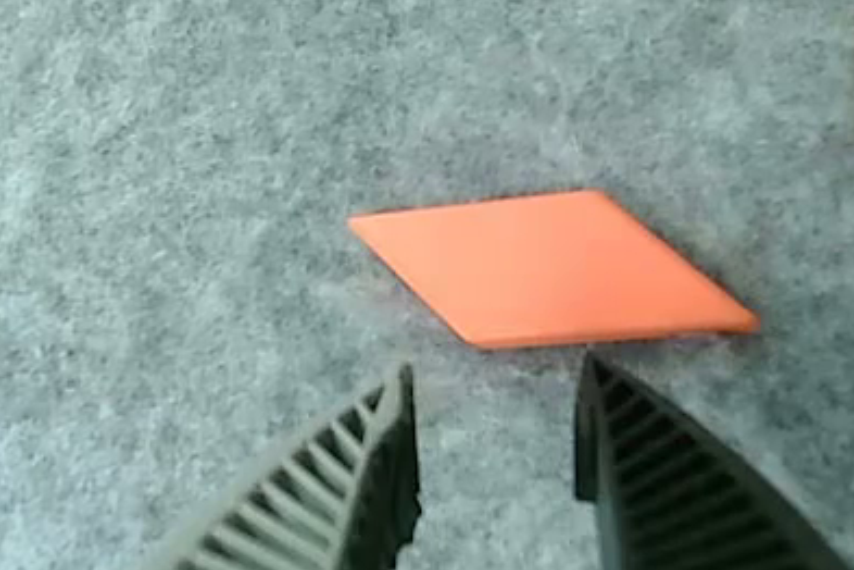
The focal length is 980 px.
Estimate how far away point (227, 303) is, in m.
0.185
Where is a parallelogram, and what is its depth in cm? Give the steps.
Position in the image: (548, 266)
Edges: (549, 194), (559, 343)
Apparent span = sqrt((559 - 549)^2 + (343 - 194)^2) = 149 px
True span: about 2.5 cm
Distance = focal length * true span / apparent span = 980 * 2.5 / 149 = 16.4 cm
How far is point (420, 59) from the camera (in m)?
0.184
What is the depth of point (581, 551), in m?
0.154
